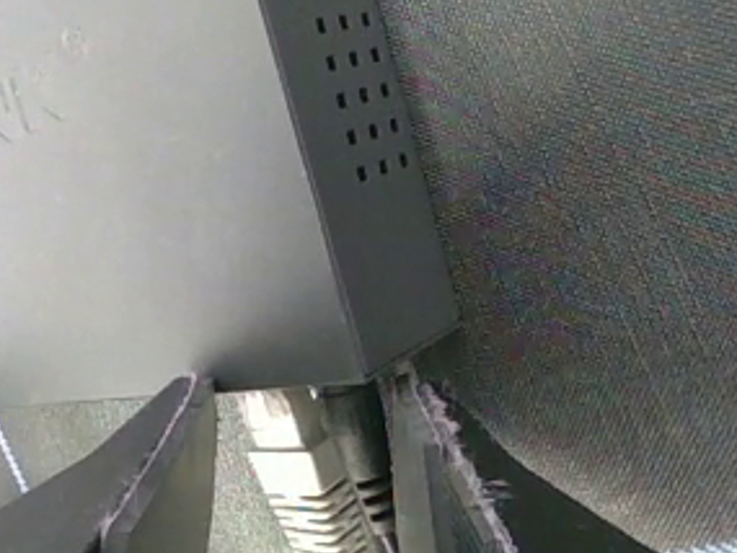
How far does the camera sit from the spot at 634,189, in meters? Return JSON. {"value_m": 0.129}
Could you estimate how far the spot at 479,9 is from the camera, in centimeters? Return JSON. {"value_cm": 13.4}
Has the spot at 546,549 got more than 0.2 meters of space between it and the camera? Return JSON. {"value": false}
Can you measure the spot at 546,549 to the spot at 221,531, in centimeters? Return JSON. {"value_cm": 11.9}
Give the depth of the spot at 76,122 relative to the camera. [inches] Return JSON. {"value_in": 5.8}
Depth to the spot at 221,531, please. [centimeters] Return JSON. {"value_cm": 19.4}
